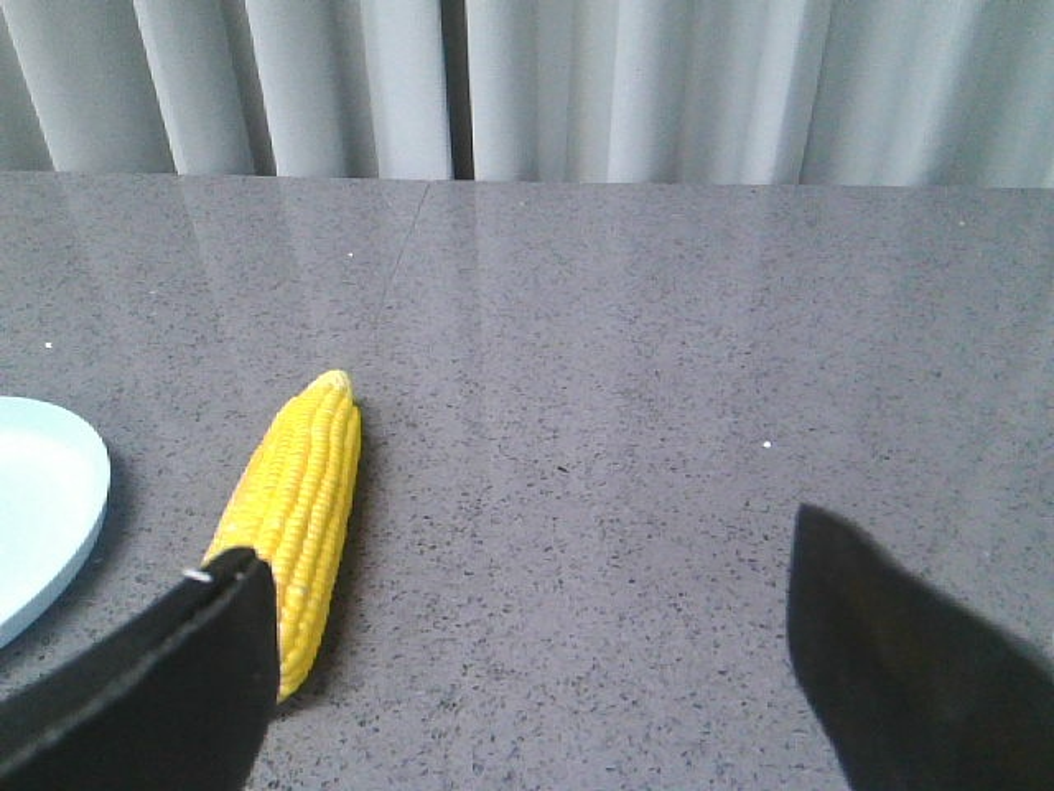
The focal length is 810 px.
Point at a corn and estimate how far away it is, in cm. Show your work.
Position in the image: (287, 511)
Edge pixels: (222, 515), (343, 543)
Apparent size = sqrt((343 - 222)**2 + (543 - 515)**2) = 124 px
True size ~ 4.8 cm
Depth = focal length * true size / apparent size = 810 * 4.8 / 124 = 31.4 cm
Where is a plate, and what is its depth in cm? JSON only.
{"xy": [53, 454], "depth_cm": 39.6}
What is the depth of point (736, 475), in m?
0.396
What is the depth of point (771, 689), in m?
0.303
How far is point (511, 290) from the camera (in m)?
0.543
